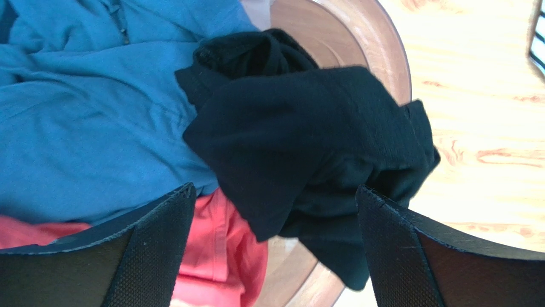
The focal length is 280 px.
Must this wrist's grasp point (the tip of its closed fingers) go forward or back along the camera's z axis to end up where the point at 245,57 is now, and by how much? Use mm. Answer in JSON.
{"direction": "forward", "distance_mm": 48}

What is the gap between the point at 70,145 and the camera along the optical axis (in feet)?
0.695

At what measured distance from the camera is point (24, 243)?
0.186 m

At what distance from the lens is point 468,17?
340 millimetres

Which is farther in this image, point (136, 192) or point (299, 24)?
point (299, 24)

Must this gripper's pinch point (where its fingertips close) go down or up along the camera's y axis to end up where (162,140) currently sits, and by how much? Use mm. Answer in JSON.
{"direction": "up", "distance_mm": 32}

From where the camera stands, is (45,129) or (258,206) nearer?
(258,206)

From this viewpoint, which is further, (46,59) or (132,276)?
(46,59)

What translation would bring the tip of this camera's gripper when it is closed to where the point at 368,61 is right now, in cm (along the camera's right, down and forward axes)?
(6.7, -8.7, 4.9)

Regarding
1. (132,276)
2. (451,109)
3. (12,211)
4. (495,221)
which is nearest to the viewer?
(132,276)

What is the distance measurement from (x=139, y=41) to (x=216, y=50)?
0.077m

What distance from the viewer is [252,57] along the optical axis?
19.7 centimetres

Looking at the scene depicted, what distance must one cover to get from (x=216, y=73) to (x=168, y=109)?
2.40 inches

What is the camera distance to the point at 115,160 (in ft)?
0.724

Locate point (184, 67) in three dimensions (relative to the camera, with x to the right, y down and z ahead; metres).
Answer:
(-0.075, -0.072, 0.224)

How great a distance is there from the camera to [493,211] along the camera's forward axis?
36.5 centimetres

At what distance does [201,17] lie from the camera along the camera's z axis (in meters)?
0.215

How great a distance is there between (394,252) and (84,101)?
231mm

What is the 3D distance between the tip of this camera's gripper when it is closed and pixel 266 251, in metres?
0.104

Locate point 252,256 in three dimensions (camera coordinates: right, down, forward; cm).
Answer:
(-2.0, 8.5, 23.4)

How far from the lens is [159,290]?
0.103m

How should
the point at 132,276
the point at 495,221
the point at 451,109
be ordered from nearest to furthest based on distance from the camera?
the point at 132,276 < the point at 451,109 < the point at 495,221

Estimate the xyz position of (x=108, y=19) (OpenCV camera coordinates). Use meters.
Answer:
(-0.132, -0.107, 0.215)

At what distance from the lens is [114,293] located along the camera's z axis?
0.075 metres

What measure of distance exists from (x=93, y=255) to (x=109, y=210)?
7.16 inches

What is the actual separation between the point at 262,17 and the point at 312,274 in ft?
0.958

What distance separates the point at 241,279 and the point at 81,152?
0.162 meters
